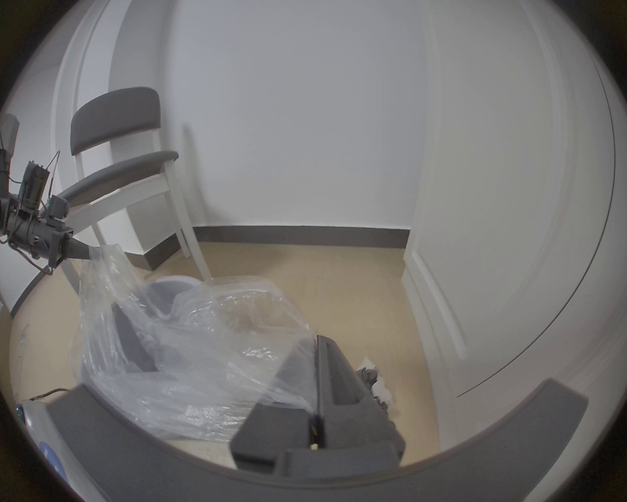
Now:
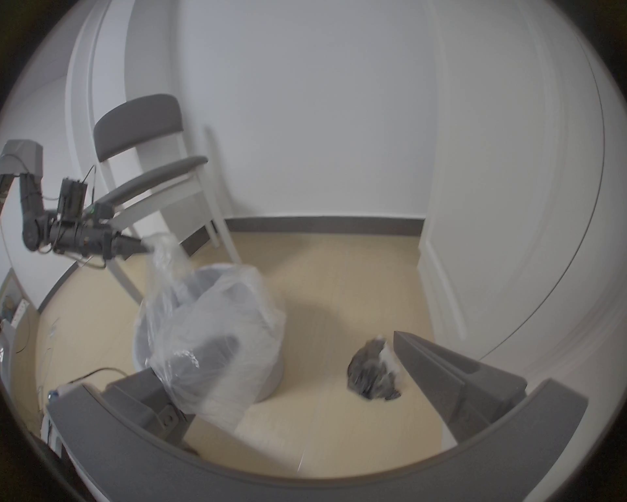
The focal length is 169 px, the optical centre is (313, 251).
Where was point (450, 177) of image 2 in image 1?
[441, 183]
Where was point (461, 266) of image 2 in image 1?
[456, 278]
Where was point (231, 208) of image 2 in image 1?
[204, 215]
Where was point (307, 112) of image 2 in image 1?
[290, 115]
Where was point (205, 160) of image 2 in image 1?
[175, 156]
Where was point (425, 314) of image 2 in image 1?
[413, 330]
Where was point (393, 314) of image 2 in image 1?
[378, 332]
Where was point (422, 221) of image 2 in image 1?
[408, 231]
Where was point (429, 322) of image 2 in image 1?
[418, 338]
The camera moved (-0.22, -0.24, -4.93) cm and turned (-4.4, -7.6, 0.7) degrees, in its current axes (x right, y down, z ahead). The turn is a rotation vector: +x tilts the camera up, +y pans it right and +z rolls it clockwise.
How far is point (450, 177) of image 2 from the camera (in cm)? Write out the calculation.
Same point in image 1: (441, 183)
Lens distortion: too large to triangulate
Depth ≈ 27.1 cm
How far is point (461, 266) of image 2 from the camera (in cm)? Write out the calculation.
Same point in image 1: (456, 278)
Lens distortion: too large to triangulate
Depth ≈ 24.6 cm
